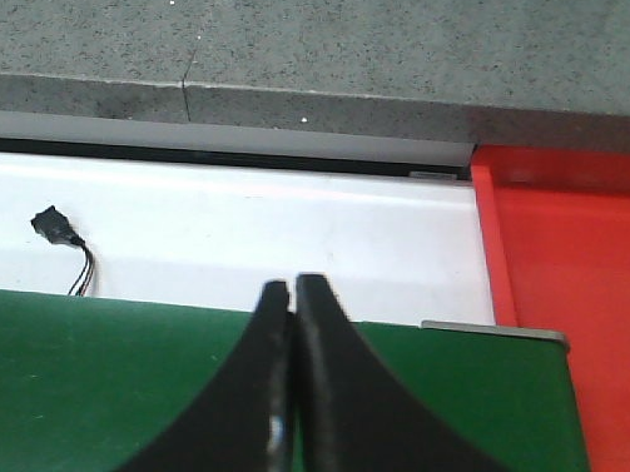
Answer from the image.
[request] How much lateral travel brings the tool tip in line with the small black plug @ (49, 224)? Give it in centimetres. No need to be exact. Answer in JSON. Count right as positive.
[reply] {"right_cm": -18}
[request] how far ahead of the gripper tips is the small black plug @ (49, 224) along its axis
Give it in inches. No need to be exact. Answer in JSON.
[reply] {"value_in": 13}
